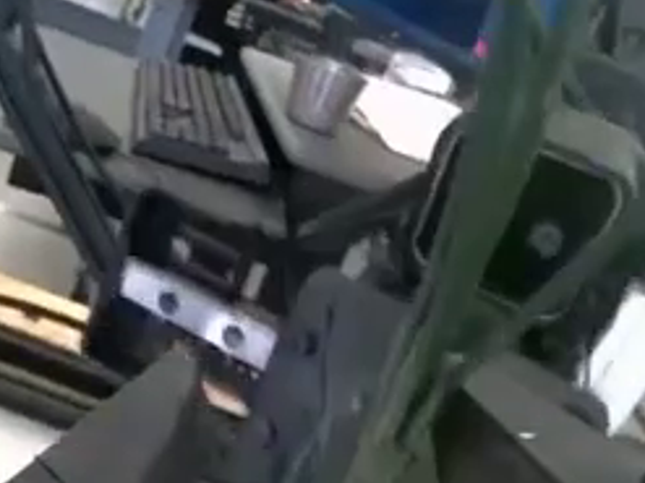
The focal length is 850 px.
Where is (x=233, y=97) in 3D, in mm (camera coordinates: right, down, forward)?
(-125, -198, 1161)

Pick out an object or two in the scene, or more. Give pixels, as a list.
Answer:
- green stems (437,301)

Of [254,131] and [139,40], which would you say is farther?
[139,40]

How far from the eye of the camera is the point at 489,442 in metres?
0.086

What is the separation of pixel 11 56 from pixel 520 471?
0.450m

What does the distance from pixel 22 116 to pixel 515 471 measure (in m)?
0.449

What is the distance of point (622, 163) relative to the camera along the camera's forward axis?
0.208 m

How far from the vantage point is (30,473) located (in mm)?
69

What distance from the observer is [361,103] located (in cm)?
103.2

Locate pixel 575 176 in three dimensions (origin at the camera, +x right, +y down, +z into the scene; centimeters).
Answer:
(5.9, -1.5, 20.6)

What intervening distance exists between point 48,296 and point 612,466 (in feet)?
2.130

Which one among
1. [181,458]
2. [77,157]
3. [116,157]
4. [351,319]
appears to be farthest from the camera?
[116,157]

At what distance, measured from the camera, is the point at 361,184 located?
90.5 centimetres

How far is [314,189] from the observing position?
2.960ft

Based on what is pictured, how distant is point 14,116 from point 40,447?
0.687 feet

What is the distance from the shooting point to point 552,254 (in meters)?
0.213

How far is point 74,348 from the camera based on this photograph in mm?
615

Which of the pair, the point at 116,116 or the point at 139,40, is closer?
the point at 116,116
